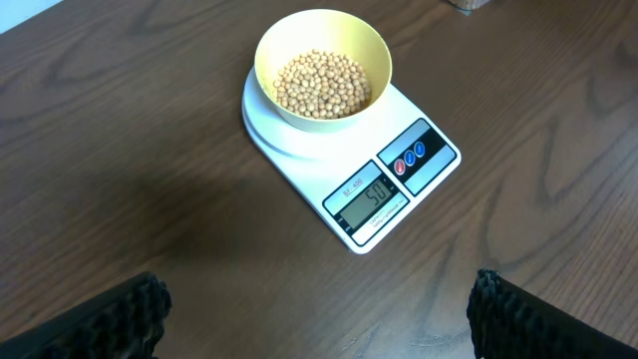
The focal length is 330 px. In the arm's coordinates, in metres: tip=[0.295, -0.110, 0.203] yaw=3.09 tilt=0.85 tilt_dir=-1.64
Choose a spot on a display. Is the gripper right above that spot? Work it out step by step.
Display: at (373, 197)
Going straight down, the gripper lands at: (315, 306)
Error right in the image ≈ 0.052 m
Error up in the image ≈ 0.096 m
Image right, in the arm's axes = (cos(yaw), sin(yaw)) = (cos(3.09), sin(3.09)) = (-0.999, 0.052)
Image up, in the arm's axes = (-sin(yaw), cos(yaw)) = (-0.052, -0.999)
Move = error right × image right + error up × image up = 0.052 × (-0.999, 0.052) + 0.096 × (-0.052, -0.999) = (-0.057, -0.093) m
Target = tip + move = (0.295, -0.110) + (-0.057, -0.093) = (0.238, -0.203) m
Length of the move = √((-0.057)² + (-0.093)²) = 0.109 m
Lined up (within 0.02 m)? 0.109 ≥ 0.02, so no
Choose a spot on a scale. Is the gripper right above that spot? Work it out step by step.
Scale: at (364, 171)
Going straight down, the gripper lands at: (315, 306)
Error right in the image ≈ 0.045 m
Error up in the image ≈ 0.121 m
Image right, in the arm's axes = (cos(yaw), sin(yaw)) = (cos(3.09), sin(3.09)) = (-0.999, 0.052)
Image up, in the arm's axes = (-sin(yaw), cos(yaw)) = (-0.052, -0.999)
Move = error right × image right + error up × image up = 0.045 × (-0.999, 0.052) + 0.121 × (-0.052, -0.999) = (-0.051, -0.119) m
Target = tip + move = (0.295, -0.110) + (-0.051, -0.119) = (0.244, -0.229) m
Length of the move = √((-0.051)² + (-0.119)²) = 0.129 m
Lined up (within 0.02 m)? 0.129 ≥ 0.02, so no
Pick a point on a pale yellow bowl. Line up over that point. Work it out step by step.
Pale yellow bowl: at (326, 30)
Going straight down, the gripper lands at: (315, 306)
Error right in the image ≈ 0.006 m
Error up in the image ≈ 0.248 m
Image right, in the arm's axes = (cos(yaw), sin(yaw)) = (cos(3.09), sin(3.09)) = (-0.999, 0.052)
Image up, in the arm's axes = (-sin(yaw), cos(yaw)) = (-0.052, -0.999)
Move = error right × image right + error up × image up = 0.006 × (-0.999, 0.052) + 0.248 × (-0.052, -0.999) = (-0.019, -0.247) m
Target = tip + move = (0.295, -0.110) + (-0.019, -0.247) = (0.276, -0.357) m
Length of the move = √((-0.019)² + (-0.247)²) = 0.248 m
Lined up to begin with (within 0.02 m)? 0.248 ≥ 0.02, so no
